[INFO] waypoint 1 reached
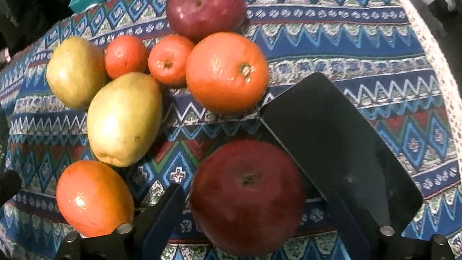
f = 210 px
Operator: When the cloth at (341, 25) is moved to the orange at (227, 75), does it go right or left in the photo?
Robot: Left.
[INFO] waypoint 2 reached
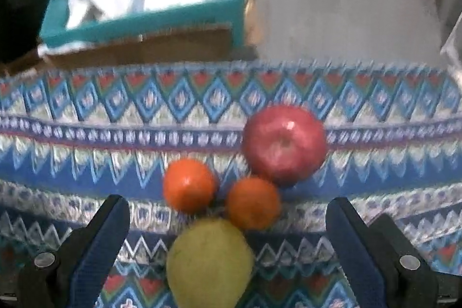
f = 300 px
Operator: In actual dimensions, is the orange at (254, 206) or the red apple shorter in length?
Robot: The orange.
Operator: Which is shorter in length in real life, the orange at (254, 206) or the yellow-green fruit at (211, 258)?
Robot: The orange.
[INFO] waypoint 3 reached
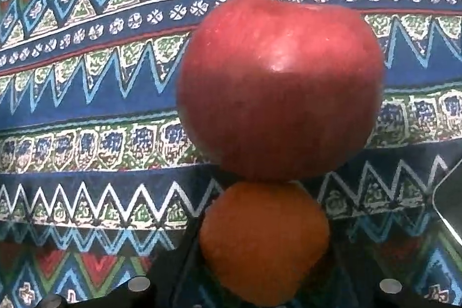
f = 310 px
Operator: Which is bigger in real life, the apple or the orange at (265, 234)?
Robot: The apple.
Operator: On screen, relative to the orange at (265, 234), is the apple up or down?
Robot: Up.
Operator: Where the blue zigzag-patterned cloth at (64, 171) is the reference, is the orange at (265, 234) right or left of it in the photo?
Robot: Right.
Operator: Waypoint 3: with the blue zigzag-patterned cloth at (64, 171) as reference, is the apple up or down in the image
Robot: Up.
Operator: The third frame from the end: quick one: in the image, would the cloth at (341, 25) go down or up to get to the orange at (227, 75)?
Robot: Down.
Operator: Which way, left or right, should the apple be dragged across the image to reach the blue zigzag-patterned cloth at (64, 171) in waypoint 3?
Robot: Left.
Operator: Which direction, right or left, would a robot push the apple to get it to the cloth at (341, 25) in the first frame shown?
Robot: Right.
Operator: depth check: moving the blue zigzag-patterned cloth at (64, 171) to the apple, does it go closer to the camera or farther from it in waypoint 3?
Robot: Closer.
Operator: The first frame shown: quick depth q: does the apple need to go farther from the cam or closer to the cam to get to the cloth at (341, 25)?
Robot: Farther.
